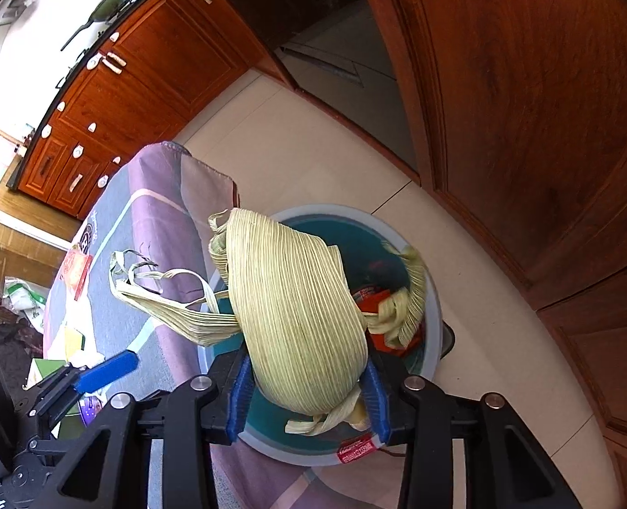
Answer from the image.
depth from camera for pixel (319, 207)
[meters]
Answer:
0.251 m
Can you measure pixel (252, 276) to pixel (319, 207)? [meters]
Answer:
0.165 m
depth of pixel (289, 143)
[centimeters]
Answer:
92.0 cm
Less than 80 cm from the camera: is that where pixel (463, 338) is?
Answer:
Yes
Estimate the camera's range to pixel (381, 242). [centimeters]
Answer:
22.9 cm
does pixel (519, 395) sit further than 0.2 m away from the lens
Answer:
Yes
